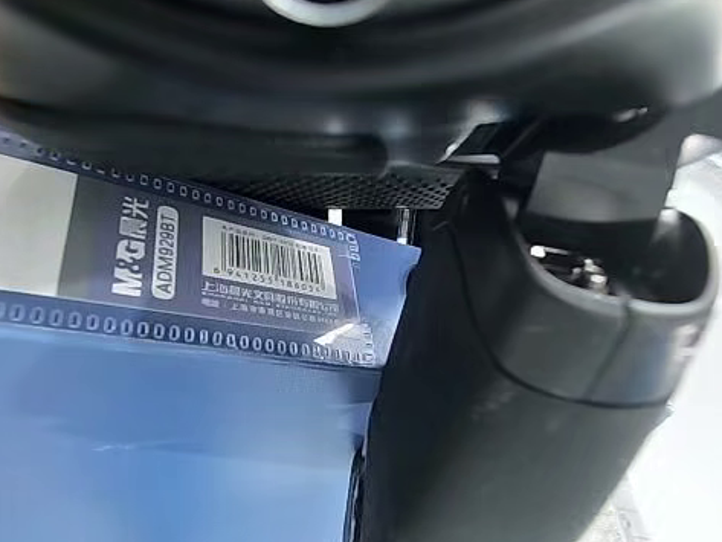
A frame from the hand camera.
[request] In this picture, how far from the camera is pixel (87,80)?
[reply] 5.2 centimetres
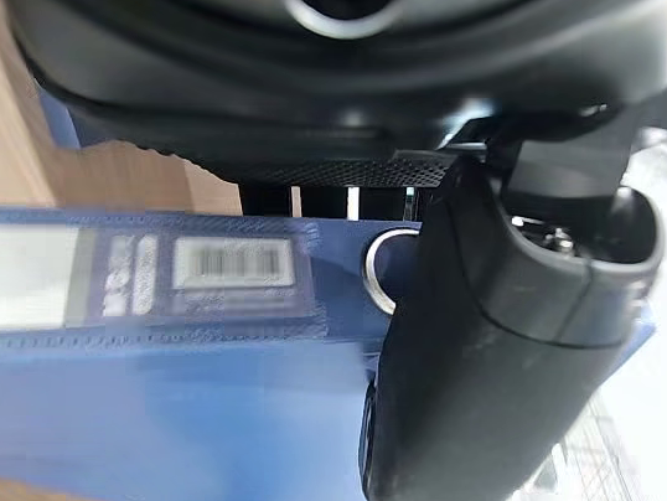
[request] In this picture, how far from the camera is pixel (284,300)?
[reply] 10.3 centimetres
